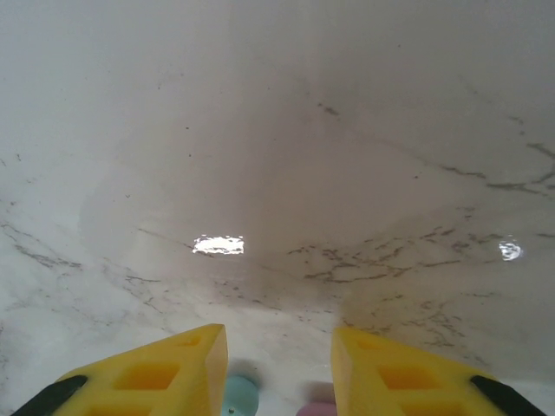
The side offset from the fingertips to the teal earbud @ (239, 397) works out to 0.5 inches left.
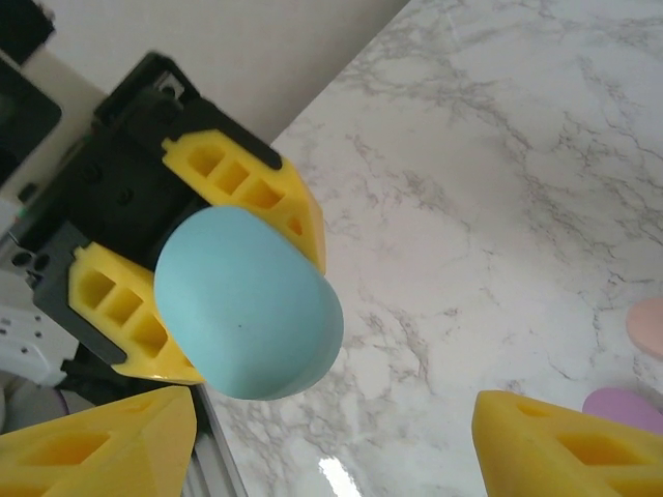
The side offset from the fingertips to the pink case @ (651, 328) works out to 8.7 inches right.
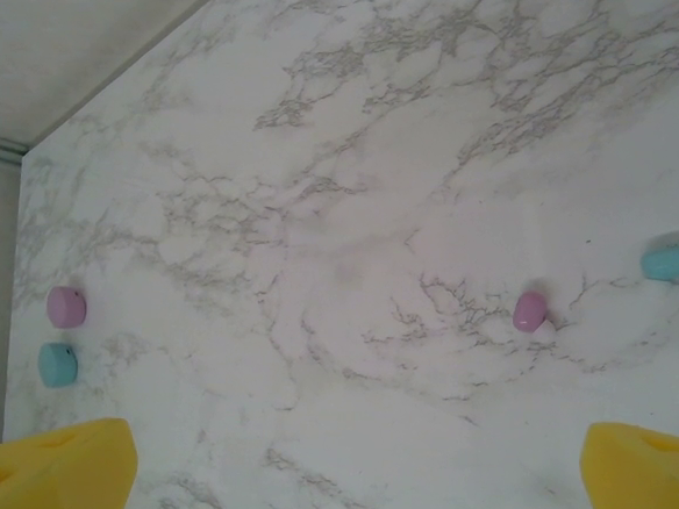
The side offset from the fingertips to the purple earbud @ (529, 312) works out to 3.4 inches right.
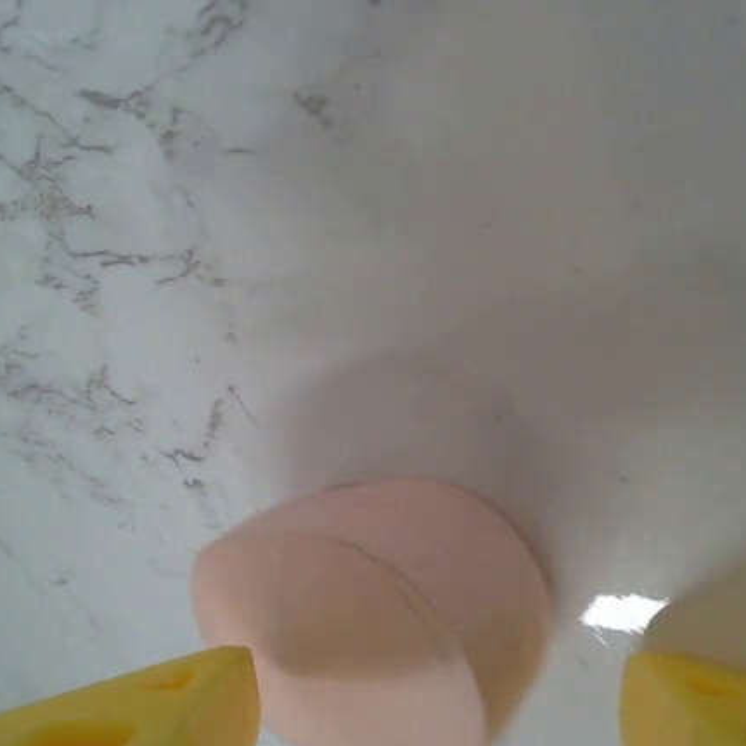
The side offset from the fingertips to the pink case @ (374, 623) works out to 0.3 inches left.
